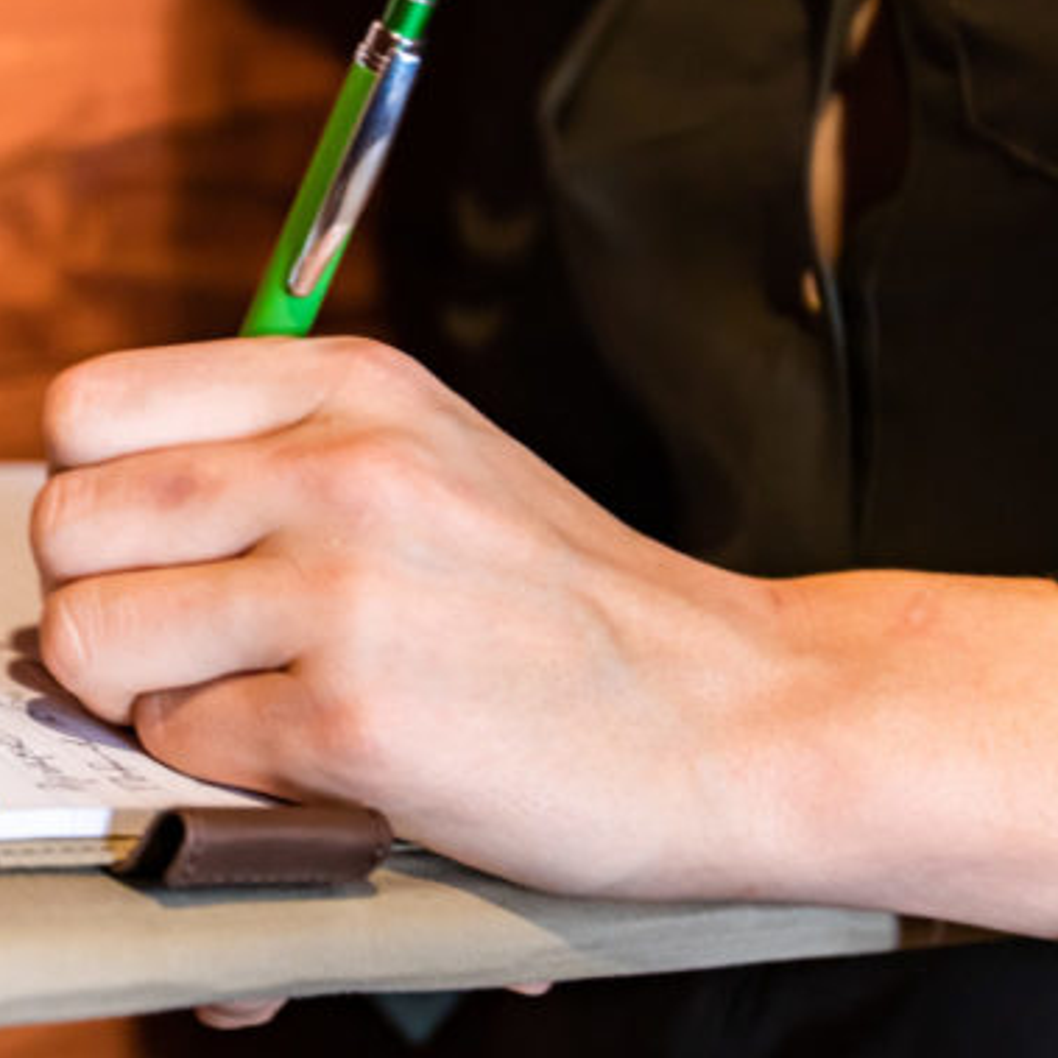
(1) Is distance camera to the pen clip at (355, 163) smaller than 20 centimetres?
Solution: No
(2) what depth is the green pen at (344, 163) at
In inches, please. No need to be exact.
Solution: 21 inches
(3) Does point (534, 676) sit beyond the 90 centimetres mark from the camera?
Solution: No
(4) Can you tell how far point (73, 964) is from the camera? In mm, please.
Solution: 446 millimetres
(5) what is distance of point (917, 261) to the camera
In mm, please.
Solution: 619 millimetres
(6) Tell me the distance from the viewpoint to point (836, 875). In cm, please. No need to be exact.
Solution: 51 centimetres
